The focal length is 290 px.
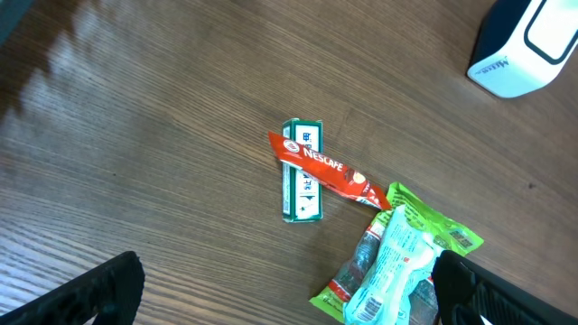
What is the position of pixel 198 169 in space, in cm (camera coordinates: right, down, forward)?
(-8.5, 0.6, 27.0)

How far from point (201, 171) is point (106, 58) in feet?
0.41

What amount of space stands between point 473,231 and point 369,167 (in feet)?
0.59

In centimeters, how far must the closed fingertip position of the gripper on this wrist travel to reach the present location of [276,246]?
20.4

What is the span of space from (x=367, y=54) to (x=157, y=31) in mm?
221

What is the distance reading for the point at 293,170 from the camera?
0.27m

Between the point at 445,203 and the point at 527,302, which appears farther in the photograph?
the point at 445,203

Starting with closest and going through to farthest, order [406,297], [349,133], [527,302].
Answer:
[527,302], [406,297], [349,133]

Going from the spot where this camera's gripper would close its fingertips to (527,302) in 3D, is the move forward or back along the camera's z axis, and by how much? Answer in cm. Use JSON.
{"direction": "back", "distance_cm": 3.3}

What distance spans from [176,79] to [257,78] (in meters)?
0.08

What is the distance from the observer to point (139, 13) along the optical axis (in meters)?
0.26

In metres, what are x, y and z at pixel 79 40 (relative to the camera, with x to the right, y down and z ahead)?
(-0.176, -0.103, 0.243)

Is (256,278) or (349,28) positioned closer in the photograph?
(256,278)

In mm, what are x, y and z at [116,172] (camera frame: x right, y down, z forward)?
(-148, 8, 248)

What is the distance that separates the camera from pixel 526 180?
0.42 m

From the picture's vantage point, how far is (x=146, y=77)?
0.849 feet

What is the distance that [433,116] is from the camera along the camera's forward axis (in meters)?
0.36

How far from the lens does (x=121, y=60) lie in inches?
9.94

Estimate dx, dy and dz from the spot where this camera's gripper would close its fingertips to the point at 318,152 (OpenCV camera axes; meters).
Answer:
(0.028, -0.044, 0.185)

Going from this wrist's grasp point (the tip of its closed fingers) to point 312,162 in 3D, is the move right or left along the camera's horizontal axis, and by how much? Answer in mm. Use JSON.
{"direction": "right", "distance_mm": 21}

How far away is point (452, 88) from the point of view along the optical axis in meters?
0.38

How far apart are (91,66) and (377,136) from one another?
0.29 metres

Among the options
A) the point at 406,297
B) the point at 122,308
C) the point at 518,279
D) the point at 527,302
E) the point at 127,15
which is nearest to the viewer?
the point at 527,302

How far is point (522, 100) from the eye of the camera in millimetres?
421

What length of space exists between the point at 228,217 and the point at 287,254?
7.1cm

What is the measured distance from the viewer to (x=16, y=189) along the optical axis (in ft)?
0.74
